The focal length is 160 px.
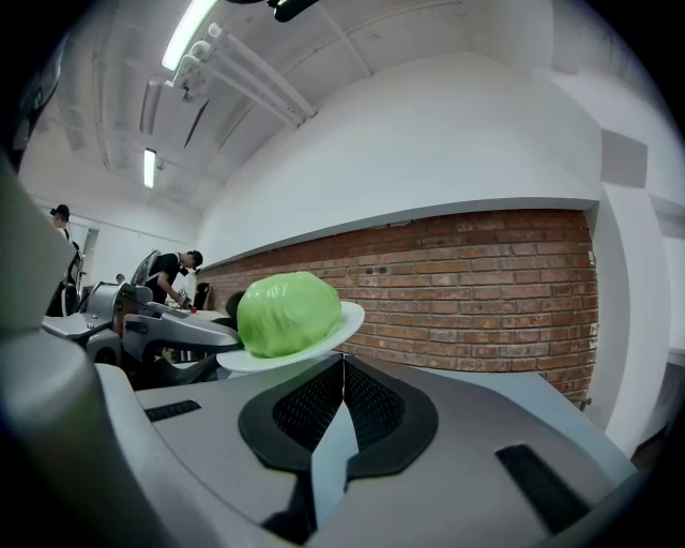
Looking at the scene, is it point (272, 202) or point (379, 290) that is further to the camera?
point (272, 202)

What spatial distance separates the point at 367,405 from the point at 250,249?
56.38 inches

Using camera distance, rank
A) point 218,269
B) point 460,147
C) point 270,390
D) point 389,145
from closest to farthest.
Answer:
1. point 270,390
2. point 460,147
3. point 389,145
4. point 218,269

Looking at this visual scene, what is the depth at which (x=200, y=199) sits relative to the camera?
2.81 metres

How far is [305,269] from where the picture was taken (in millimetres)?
1039

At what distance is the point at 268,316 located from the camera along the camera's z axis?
114mm

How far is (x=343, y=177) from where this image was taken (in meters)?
0.80

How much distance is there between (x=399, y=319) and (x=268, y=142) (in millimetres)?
2407

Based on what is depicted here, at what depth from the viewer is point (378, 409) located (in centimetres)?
6.8

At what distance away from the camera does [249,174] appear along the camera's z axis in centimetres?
164.3

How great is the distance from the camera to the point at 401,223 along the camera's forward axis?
29.12 inches

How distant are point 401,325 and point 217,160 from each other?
334.3 cm

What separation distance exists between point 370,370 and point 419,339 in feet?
2.15

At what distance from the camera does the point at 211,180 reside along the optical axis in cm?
231.2

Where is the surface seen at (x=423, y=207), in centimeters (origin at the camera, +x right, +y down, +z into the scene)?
(30.9, -26.1, 56.9)

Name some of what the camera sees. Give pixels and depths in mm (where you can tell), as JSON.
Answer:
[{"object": "cabbage", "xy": [286, 314], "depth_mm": 115}, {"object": "plate", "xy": [344, 322]}]

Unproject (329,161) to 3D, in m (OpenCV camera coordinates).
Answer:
(-0.094, -0.706, 0.889)

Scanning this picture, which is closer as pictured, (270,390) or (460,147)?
(270,390)
